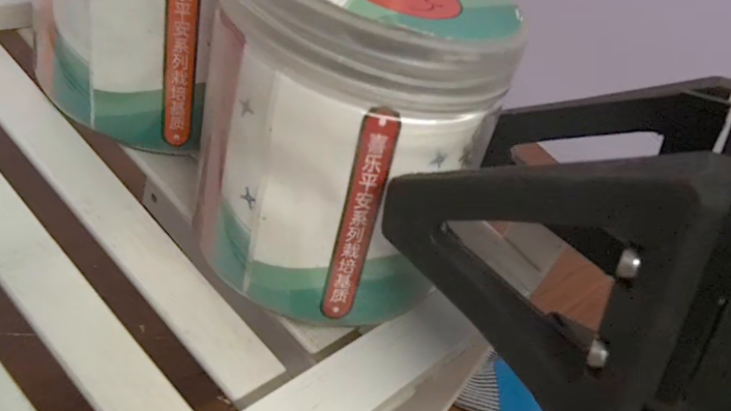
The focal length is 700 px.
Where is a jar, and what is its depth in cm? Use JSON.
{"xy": [367, 41], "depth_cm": 16.1}
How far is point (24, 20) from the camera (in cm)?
25.6
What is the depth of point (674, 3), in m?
0.58
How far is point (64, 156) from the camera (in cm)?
22.8
